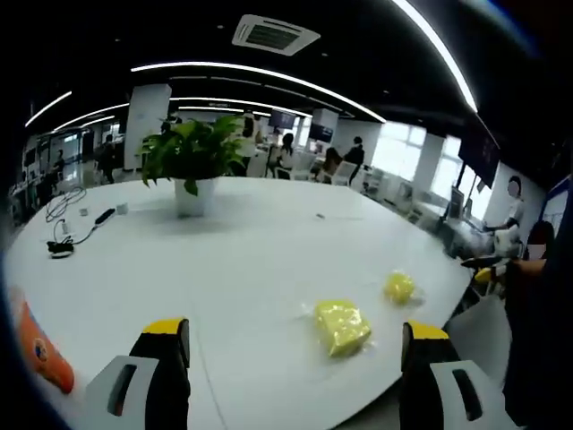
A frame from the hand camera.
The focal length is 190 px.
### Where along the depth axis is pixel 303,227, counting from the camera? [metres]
Roughly 0.617 metres.

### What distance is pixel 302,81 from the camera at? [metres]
Roughly 3.294 metres.

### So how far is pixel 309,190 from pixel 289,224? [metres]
Roughly 0.508 metres.

